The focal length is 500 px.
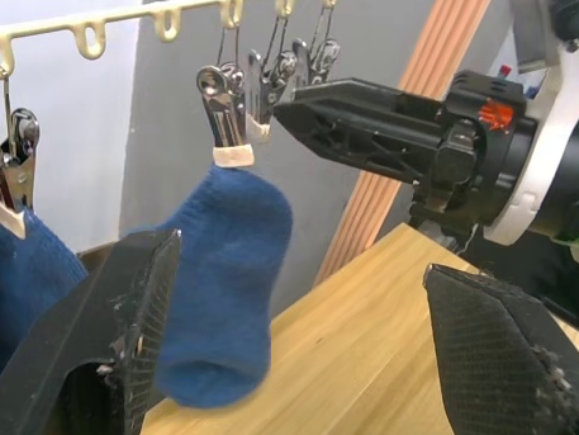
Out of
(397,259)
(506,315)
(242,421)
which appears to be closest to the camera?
(506,315)

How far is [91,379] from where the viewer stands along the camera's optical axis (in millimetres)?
60

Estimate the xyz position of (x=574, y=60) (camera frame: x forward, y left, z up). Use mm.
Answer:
(167, -93, 51)

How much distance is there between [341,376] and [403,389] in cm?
5.2

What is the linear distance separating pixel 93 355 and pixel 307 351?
38.6 cm

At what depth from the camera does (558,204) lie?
18.7cm

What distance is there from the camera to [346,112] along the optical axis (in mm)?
194

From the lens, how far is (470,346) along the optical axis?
8.5cm

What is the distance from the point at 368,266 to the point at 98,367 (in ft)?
1.62

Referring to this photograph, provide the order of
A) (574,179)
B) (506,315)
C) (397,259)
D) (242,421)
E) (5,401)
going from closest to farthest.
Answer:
(5,401), (506,315), (574,179), (242,421), (397,259)

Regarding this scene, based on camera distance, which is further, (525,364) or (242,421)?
(242,421)

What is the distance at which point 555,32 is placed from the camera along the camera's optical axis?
16.3 cm

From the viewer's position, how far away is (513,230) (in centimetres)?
19.4

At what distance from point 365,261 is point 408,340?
0.12m

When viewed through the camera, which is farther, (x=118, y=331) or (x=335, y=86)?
(x=335, y=86)

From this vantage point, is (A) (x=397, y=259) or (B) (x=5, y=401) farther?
(A) (x=397, y=259)

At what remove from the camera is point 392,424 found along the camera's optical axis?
0.38 meters

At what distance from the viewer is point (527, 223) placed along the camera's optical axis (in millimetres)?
191

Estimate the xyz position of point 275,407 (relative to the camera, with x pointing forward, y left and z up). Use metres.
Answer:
(0.380, 0.012, -0.147)

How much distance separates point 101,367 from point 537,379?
0.06 meters

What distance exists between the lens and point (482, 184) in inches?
7.41

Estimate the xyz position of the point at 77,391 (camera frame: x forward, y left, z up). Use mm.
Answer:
(60, 27, -22)

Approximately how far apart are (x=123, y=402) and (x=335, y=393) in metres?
0.36
